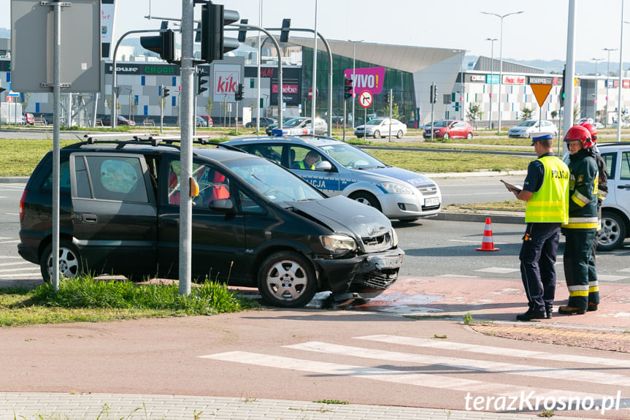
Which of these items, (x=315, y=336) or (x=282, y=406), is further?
(x=315, y=336)

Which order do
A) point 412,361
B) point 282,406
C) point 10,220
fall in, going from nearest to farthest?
point 282,406 → point 412,361 → point 10,220

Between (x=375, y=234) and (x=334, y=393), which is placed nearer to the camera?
(x=334, y=393)

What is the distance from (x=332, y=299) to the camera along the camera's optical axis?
10086 millimetres

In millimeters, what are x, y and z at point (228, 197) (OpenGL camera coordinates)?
(-927, 134, -9852)

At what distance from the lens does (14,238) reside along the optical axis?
14.7 m

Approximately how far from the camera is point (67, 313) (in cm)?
867

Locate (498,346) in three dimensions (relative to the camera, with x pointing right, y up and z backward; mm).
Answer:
(1508, -1119, -7504)

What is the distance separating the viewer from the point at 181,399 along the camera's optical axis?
5.55 metres

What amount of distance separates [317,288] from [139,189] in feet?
7.73

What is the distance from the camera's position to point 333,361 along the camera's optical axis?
684 cm

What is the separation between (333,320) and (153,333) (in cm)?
177

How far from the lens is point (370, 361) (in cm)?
684

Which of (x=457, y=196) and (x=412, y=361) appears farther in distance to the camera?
(x=457, y=196)

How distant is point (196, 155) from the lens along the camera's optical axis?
398 inches

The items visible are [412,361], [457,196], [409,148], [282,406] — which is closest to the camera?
[282,406]

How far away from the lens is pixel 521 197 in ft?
28.9

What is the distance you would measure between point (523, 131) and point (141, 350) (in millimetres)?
62516

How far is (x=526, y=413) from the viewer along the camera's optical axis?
5336 mm

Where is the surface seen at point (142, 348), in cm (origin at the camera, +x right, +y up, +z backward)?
(-137, -110, -726)

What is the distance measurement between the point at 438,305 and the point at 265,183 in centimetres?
230

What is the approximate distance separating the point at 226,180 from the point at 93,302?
1.95 m

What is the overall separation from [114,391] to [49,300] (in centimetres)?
359
